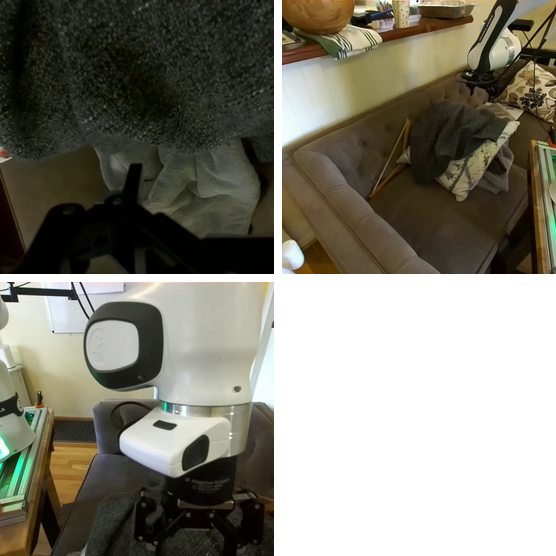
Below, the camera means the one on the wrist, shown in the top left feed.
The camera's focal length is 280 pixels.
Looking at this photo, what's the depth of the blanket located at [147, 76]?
6.4 in.

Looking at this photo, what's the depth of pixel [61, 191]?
23.6 in.

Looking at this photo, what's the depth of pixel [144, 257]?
3.9 in.

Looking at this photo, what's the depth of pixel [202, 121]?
7.2 in.

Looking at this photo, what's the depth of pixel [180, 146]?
7.5 in.

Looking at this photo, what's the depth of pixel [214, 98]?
6.6 in.

